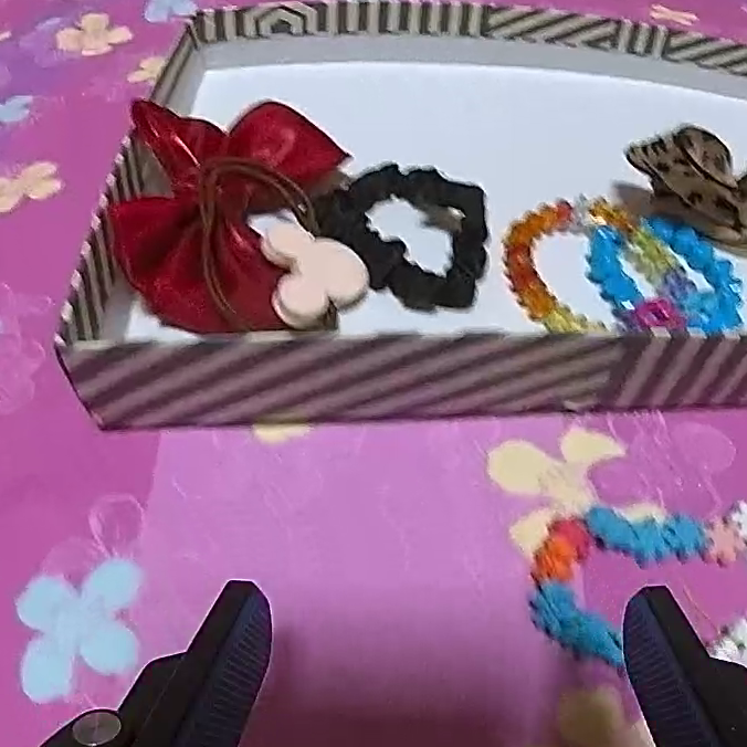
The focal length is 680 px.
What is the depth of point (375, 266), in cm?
21.4
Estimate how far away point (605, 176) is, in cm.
27.1
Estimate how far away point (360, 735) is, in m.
0.143
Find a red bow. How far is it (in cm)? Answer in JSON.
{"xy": [186, 249], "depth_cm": 19.5}
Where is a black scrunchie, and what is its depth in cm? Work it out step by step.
Pixel: (425, 189)
Edges: (330, 238), (486, 238)
Apparent size = 486 - 330 = 156 px
Real size ~ 5.2 cm
Depth = focal length * real size / apparent size = 680 * 5.2 / 156 = 22.7 cm
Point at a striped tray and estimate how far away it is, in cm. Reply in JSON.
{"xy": [130, 378], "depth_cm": 16.2}
